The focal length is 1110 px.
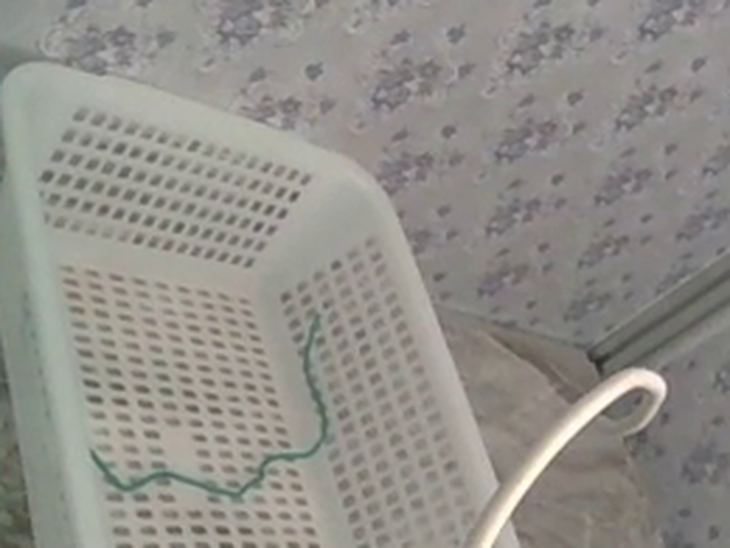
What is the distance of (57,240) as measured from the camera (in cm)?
63.2

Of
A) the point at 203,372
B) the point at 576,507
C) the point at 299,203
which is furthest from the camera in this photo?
the point at 576,507

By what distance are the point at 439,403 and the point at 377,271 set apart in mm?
98

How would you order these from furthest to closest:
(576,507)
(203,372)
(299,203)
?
(576,507) → (299,203) → (203,372)

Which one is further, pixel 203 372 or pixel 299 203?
pixel 299 203

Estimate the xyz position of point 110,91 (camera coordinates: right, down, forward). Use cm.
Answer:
(-13.3, -9.5, 58.9)

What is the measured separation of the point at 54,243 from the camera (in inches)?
24.82

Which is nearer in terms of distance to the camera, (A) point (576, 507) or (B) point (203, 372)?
(B) point (203, 372)

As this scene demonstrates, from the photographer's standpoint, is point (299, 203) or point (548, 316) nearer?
point (299, 203)

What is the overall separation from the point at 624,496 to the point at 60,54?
1.873 ft

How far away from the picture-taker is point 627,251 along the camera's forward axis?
921 mm

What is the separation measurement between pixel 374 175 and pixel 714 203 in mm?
308

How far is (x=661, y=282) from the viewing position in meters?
0.978

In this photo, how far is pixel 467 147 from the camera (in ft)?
2.479

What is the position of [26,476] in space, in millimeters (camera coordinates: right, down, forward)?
(-161, 96, 524)

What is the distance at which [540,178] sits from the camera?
0.807 metres

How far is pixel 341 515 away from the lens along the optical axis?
0.650 meters

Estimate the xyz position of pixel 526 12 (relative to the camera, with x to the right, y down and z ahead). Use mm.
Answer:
(96, -155, 665)

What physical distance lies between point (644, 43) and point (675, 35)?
22 millimetres

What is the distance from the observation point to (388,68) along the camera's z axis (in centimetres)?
67.5

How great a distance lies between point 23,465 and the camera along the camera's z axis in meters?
0.528

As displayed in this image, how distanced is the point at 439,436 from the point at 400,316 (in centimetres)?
8.1

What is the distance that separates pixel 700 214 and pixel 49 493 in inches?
23.48
